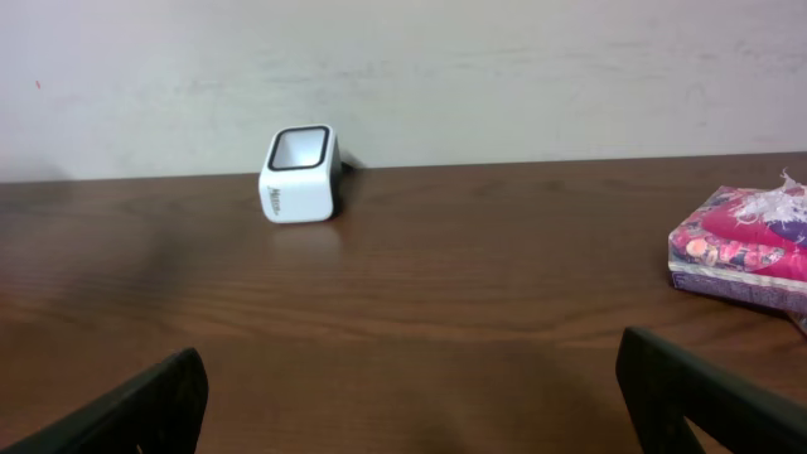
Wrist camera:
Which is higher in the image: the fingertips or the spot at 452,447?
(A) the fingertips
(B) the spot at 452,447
A

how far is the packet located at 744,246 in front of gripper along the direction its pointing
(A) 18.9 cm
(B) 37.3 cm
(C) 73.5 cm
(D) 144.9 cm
A

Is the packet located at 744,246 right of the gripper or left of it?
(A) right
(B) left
A

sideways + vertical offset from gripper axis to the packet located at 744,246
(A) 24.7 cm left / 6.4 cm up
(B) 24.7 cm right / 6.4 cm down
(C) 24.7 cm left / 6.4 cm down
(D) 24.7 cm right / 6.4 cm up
B

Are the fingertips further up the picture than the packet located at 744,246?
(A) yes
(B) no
B

